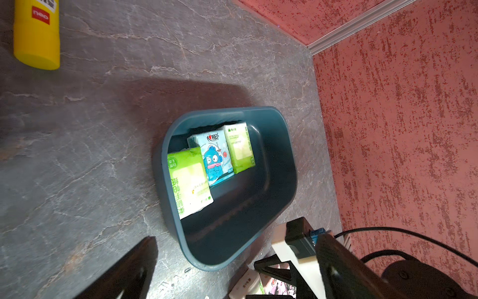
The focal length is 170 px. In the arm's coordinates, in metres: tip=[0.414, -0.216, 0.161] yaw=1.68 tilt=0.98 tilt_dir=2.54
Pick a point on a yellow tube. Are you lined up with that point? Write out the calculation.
Yellow tube: pixel (37, 16)
Where the gripper would land if lowered straight down: (174, 222)
Offset right in the image ≈ -0.110 m
Offset up in the image ≈ 0.158 m
Image right, in the arm's axes = (cos(yaw), sin(yaw)) = (cos(1.68), sin(1.68)) = (-0.109, 0.994)
Image up, in the arm's axes = (-sin(yaw), cos(yaw)) = (-0.994, -0.109)
Move = offset right × image right + offset up × image up = -0.110 × (-0.109, 0.994) + 0.158 × (-0.994, -0.109) = (-0.145, -0.127) m
New position = tip + move = (0.414, -0.216) + (-0.145, -0.127) = (0.269, -0.343) m
Distance to move = √((-0.145)² + (-0.127)²) = 0.193 m
Lined up (within 0.02 m)? 0.193 ≥ 0.02, so no
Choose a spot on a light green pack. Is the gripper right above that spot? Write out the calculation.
Light green pack: pixel (193, 197)
Where the gripper would land if lowered straight down: (174, 222)
Offset right in the image ≈ 0.036 m
Offset up in the image ≈ 0.017 m
Image right, in the arm's axes = (cos(yaw), sin(yaw)) = (cos(1.68), sin(1.68)) = (-0.109, 0.994)
Image up, in the arm's axes = (-sin(yaw), cos(yaw)) = (-0.994, -0.109)
Move = offset right × image right + offset up × image up = 0.036 × (-0.109, 0.994) + 0.017 × (-0.994, -0.109) = (-0.021, 0.034) m
New position = tip + move = (0.414, -0.216) + (-0.021, 0.034) = (0.393, -0.182) m
Distance to move = √((-0.021)² + 0.034²) = 0.040 m
Lined up (within 0.02 m)? 0.040 ≥ 0.02, so no
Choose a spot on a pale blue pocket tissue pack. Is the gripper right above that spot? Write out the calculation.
Pale blue pocket tissue pack: pixel (211, 142)
Where the gripper would land if lowered straight down: (174, 222)
Offset right in the image ≈ 0.061 m
Offset up in the image ≈ 0.086 m
Image right, in the arm's axes = (cos(yaw), sin(yaw)) = (cos(1.68), sin(1.68)) = (-0.109, 0.994)
Image up, in the arm's axes = (-sin(yaw), cos(yaw)) = (-0.994, -0.109)
Move = offset right × image right + offset up × image up = 0.061 × (-0.109, 0.994) + 0.086 × (-0.994, -0.109) = (-0.092, 0.051) m
New position = tip + move = (0.414, -0.216) + (-0.092, 0.051) = (0.322, -0.165) m
Distance to move = √((-0.092)² + 0.051²) = 0.105 m
Lined up (within 0.02 m)? 0.105 ≥ 0.02, so no
